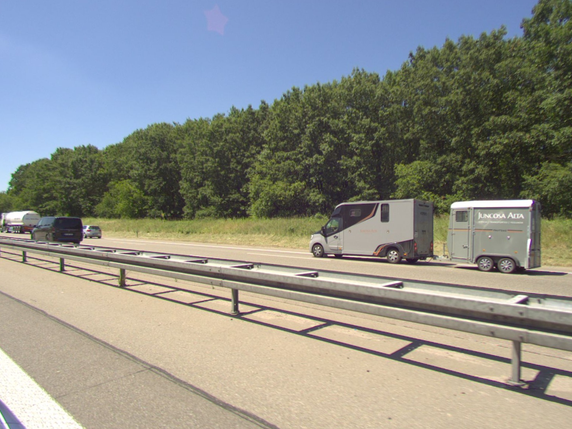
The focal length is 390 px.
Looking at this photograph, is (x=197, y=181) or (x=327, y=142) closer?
(x=327, y=142)

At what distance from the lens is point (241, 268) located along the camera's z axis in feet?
44.2

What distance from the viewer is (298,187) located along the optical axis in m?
45.8

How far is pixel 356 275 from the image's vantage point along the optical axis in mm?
12009

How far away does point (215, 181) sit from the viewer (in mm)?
59116

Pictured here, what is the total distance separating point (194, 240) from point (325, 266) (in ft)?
92.9

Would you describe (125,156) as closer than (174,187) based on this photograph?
No

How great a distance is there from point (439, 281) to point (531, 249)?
504 centimetres

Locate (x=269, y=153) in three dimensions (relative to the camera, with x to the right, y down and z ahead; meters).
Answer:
(-2.23, -8.20, 53.46)

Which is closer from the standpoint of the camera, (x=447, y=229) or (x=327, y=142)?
(x=447, y=229)

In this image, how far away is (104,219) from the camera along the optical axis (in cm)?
8108

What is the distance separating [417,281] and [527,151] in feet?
108

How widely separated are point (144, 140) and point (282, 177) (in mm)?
35799

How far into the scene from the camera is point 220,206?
5883 centimetres

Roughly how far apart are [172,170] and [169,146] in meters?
4.96

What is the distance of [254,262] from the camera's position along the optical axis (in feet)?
55.1

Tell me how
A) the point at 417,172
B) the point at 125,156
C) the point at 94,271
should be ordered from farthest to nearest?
the point at 125,156, the point at 417,172, the point at 94,271

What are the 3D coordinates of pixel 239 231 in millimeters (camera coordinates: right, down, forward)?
(-4643, 1642, 39012)

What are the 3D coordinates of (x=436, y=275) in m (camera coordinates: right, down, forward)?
(4.94, 1.95, 12.55)

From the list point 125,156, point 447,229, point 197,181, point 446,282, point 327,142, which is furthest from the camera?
point 125,156

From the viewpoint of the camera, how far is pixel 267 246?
32.7 m

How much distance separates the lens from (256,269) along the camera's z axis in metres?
13.3

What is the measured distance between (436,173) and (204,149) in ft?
121
